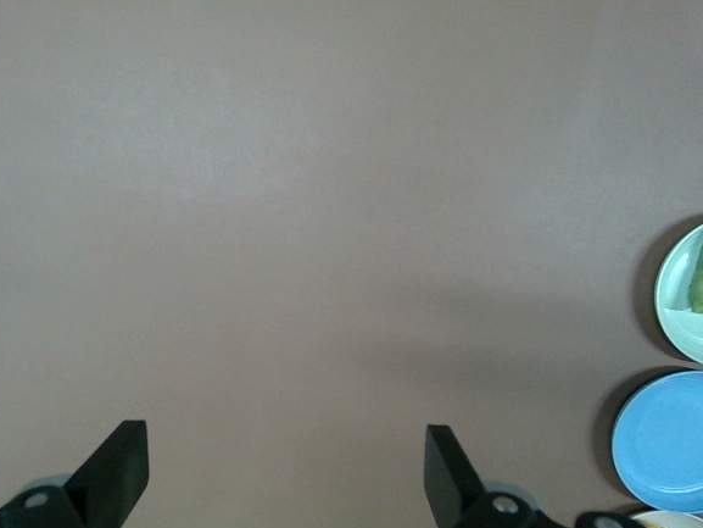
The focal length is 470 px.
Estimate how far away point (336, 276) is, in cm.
62.9
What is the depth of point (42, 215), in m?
0.635
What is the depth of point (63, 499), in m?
0.106
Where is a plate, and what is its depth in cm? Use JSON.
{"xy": [658, 428], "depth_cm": 62.6}
